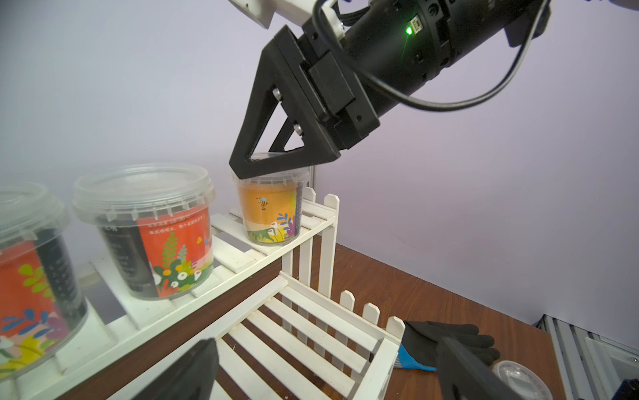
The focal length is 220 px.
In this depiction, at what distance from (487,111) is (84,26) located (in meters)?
0.719

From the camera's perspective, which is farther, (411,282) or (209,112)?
(411,282)

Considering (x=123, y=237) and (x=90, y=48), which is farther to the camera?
(x=90, y=48)

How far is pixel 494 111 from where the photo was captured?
0.478 metres

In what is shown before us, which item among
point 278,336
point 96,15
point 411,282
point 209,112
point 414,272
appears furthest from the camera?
point 414,272

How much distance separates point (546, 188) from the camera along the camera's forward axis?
46.6 centimetres

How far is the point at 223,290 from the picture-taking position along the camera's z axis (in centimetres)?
16.3

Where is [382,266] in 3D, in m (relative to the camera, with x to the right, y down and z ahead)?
(0.184, 0.137, 0.665)

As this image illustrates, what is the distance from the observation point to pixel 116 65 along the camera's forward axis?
0.360 m

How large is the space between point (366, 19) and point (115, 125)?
45.0 cm

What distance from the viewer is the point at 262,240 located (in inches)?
7.80

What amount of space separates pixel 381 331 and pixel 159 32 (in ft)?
1.875

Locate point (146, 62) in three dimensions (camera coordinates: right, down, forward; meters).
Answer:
(-0.299, -0.249, 0.386)

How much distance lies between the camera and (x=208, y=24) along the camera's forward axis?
43.9 centimetres

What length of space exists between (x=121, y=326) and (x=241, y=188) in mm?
107

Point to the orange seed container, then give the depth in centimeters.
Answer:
(270, 211), 18.5 centimeters

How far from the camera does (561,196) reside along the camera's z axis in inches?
17.98

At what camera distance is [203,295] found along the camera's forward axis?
0.498 feet
